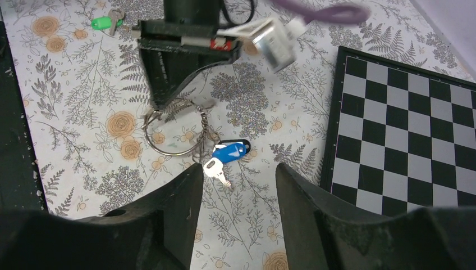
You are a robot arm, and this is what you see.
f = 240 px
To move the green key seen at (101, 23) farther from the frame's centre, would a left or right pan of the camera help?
right

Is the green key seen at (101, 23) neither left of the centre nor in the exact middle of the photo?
no

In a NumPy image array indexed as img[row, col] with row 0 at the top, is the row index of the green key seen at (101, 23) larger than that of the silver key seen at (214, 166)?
no

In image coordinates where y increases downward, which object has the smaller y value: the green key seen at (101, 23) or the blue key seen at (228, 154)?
the green key

